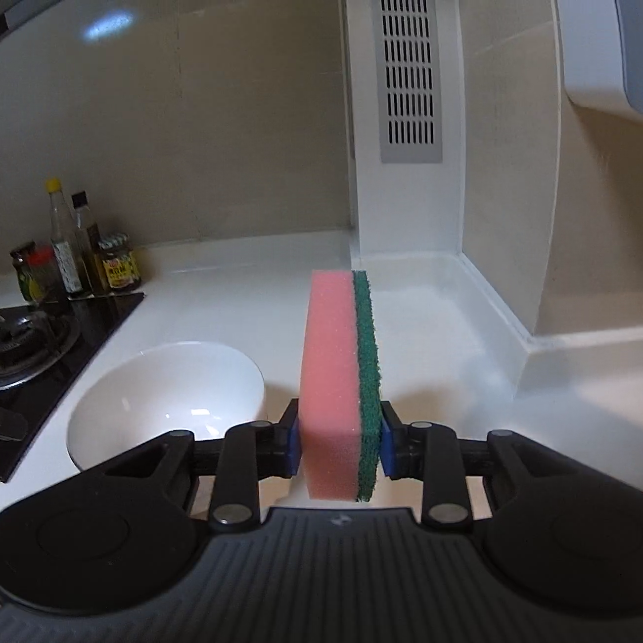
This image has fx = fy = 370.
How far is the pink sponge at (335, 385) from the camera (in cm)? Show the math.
Actual size ~ 1.9 cm
Edges: (300, 385), (359, 385)
Size in the image = 359 - 300 = 59 px
Distance = focal length * actual size / size in the image = 370 * 1.9 / 59 = 11.9 cm
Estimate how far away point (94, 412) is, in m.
0.240
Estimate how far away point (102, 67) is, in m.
0.446
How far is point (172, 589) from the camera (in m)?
0.037
